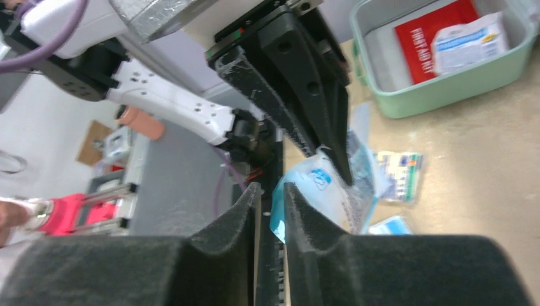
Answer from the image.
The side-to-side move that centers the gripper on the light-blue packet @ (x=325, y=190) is 0.034 m to the right.
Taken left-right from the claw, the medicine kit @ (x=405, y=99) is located 0.214 m to the right.
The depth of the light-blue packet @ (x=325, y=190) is 0.180 m.
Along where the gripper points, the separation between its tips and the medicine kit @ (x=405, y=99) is 0.271 m.
